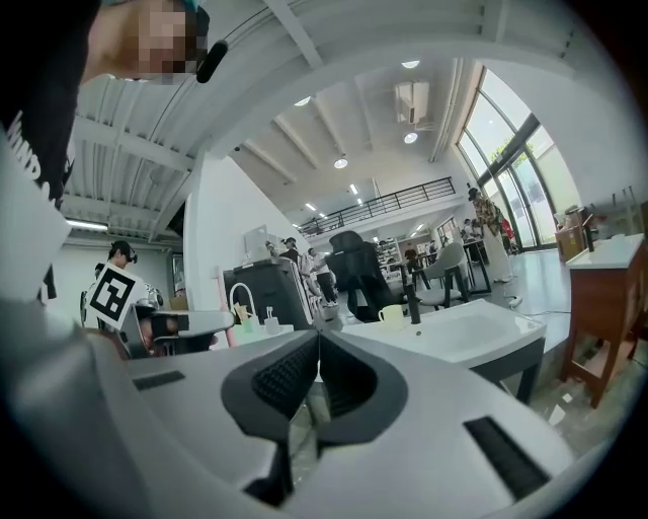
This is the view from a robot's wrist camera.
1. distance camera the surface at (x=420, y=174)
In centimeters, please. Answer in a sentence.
Relative to the camera, the surface at (x=420, y=174) sits at a depth of 522.7 cm.
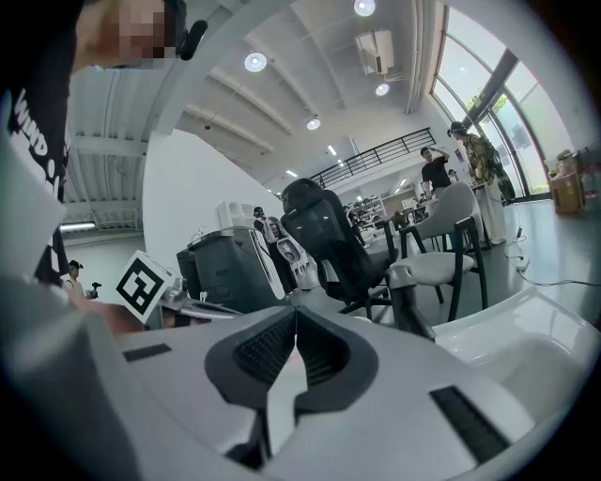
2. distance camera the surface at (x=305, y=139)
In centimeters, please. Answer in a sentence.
Relative to the camera, the surface at (x=305, y=139) sits at a depth of 542.6 cm.
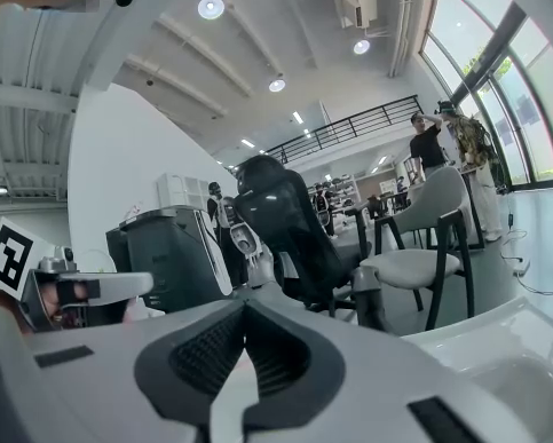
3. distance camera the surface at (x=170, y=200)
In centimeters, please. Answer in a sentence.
Relative to the camera, the surface at (x=170, y=200) sits at a depth of 215.1 cm.
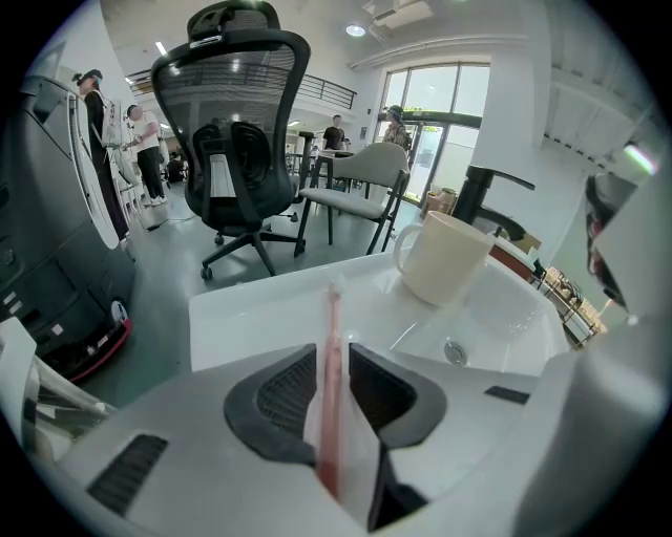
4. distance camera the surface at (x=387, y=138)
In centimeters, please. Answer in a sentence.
Relative to the camera, the surface at (x=387, y=138) sits at a depth of 171.6 cm.
